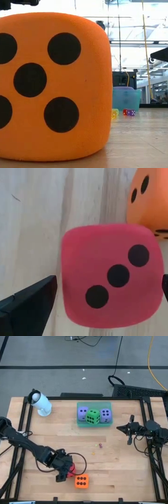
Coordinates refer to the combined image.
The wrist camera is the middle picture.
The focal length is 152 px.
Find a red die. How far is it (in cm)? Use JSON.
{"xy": [111, 273], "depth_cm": 11.3}
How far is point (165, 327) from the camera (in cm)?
20.5
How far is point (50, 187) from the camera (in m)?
0.187
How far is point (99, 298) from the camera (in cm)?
11.3
